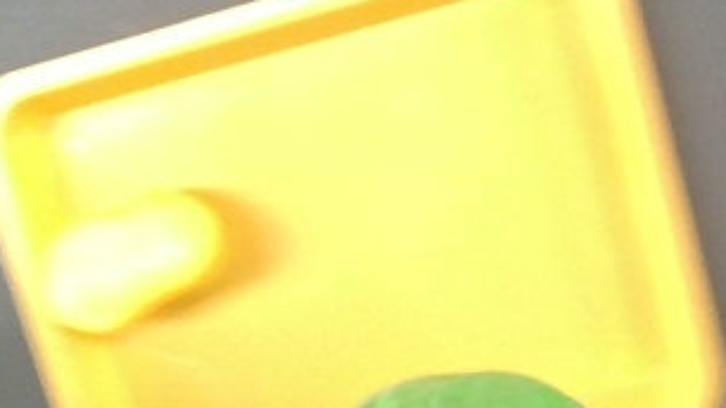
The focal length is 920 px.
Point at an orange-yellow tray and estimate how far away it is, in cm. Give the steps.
Location: (274, 209)
Edge pixels: (31, 340), (675, 165)
Size in the image = sqrt((675 - 31)^2 + (340 - 165)^2) = 667 px
Real size: about 33.2 cm
Depth = focal length * real size / size in the image = 920 * 33.2 / 667 = 45.8 cm
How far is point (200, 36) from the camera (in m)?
0.442
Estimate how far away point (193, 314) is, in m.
0.479
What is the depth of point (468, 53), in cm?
45.6
